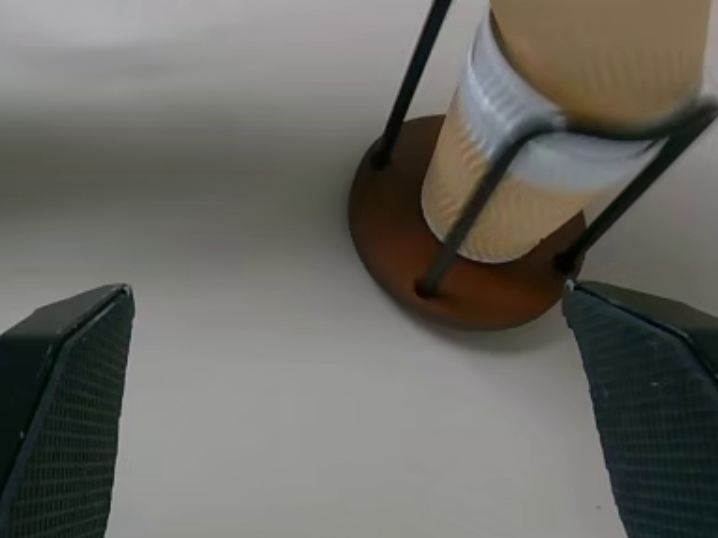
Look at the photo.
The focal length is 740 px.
Let me know the depth of the spot at pixel x=143, y=188.

31.1 cm.

Find the depth of the spot at pixel x=497, y=372.

32.2 cm.

Please identify which of the paper cup at x=518, y=169 and the spot at pixel x=508, y=252 is nearest the camera.

The paper cup at x=518, y=169.

i need the depth for the spot at pixel x=21, y=508

6.0 cm.

How far apart, point to point, are the spot at pixel x=177, y=120 and the paper cup at x=518, y=169?

15.9 cm.

Compared with the spot at pixel x=51, y=334, is the spot at pixel x=177, y=120 closer to the camera?

No.

what is distance between the spot at pixel x=51, y=334 and the spot at pixel x=21, y=508

2.1 cm.

